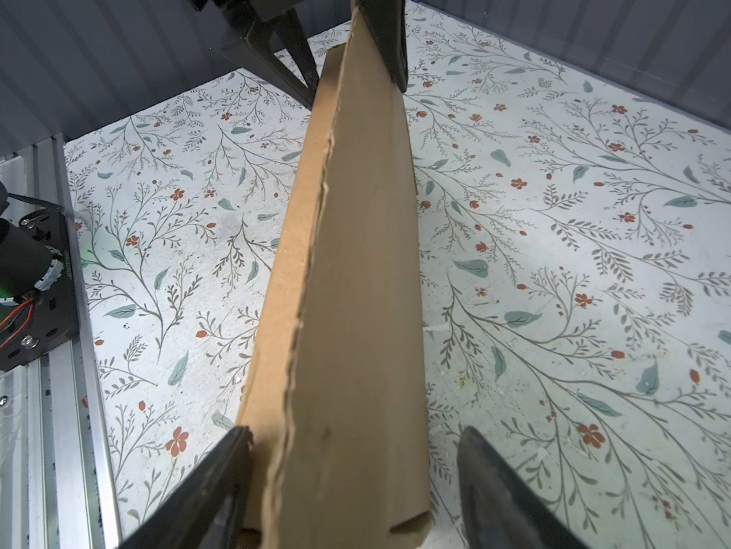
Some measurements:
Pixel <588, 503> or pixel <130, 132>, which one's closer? pixel <588, 503>
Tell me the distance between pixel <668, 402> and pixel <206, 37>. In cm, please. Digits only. 76.0
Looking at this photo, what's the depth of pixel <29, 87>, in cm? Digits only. 44.2
